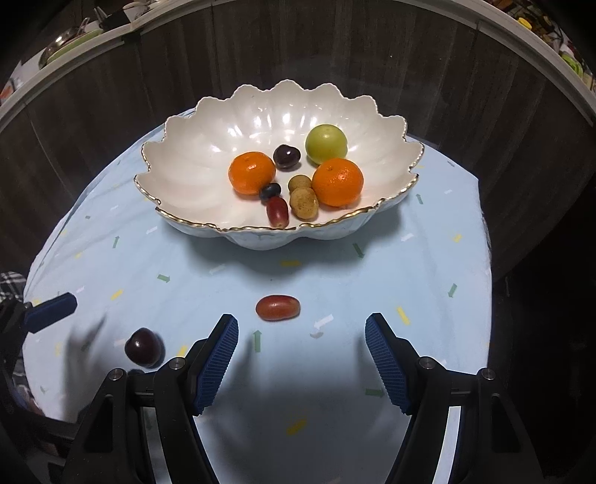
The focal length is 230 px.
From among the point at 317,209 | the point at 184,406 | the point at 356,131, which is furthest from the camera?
the point at 356,131

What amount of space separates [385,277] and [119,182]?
365 millimetres

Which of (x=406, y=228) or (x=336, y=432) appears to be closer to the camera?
(x=336, y=432)

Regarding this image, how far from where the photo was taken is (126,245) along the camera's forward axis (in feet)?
0.627

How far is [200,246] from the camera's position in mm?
194

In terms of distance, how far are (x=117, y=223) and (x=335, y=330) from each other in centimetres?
26.3

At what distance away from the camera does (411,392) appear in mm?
63

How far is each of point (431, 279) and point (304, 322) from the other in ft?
0.376

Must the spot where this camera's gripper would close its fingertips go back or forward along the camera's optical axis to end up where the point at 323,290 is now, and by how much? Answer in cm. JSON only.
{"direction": "forward", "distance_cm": 4.5}

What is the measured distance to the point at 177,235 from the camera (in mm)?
201

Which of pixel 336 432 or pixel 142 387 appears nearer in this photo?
pixel 142 387

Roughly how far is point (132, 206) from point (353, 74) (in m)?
0.475

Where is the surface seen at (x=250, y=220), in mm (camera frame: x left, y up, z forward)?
(46, 33, 202)

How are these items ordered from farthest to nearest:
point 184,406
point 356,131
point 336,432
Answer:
point 356,131 > point 336,432 > point 184,406

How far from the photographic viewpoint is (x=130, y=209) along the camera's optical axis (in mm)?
218

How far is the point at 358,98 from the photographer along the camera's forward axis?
0.811 feet

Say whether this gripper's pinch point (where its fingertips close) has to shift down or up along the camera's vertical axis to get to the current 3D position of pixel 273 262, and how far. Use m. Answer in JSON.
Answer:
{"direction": "up", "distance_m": 0.032}

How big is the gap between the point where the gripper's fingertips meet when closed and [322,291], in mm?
47

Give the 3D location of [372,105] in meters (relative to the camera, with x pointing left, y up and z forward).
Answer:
(-0.091, 0.192, 0.238)

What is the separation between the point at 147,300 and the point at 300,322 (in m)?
0.133

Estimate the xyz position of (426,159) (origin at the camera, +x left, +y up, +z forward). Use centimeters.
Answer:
(-18.0, 13.9, 27.4)

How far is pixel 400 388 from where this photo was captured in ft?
0.227

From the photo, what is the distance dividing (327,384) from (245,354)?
0.195 ft

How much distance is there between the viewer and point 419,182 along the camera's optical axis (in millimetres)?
248

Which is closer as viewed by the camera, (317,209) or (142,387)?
(142,387)

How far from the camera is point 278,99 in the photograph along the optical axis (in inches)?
10.85

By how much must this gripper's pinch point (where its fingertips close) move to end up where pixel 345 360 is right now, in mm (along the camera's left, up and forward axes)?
(-29, -35, 15)
